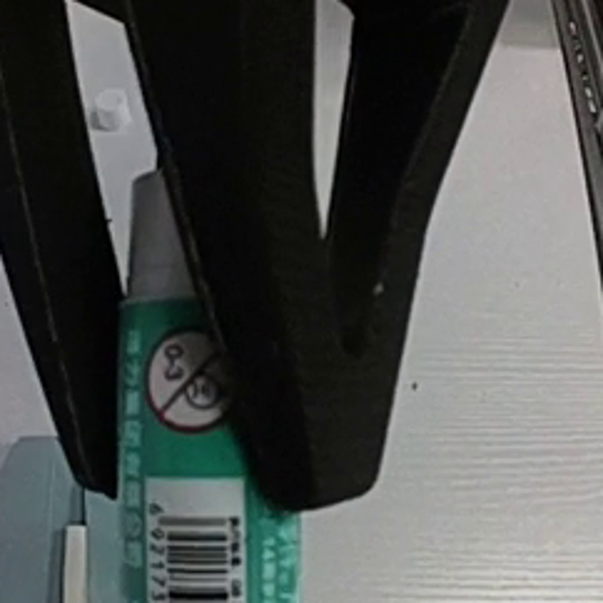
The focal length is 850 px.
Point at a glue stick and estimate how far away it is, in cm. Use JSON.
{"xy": [208, 554], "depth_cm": 7.7}
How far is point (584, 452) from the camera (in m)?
0.432
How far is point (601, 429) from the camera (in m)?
0.438
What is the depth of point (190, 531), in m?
0.077
